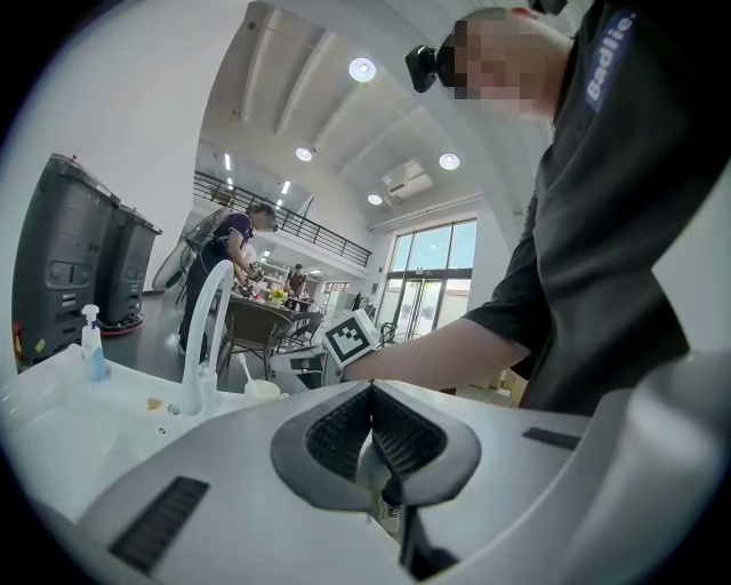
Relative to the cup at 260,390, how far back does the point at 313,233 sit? 5.83 m
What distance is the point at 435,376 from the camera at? 0.24 m
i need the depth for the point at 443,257 5.12 m
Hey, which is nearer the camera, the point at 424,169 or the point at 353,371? the point at 353,371
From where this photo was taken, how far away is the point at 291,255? 5.87 m
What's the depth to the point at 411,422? 0.07 m
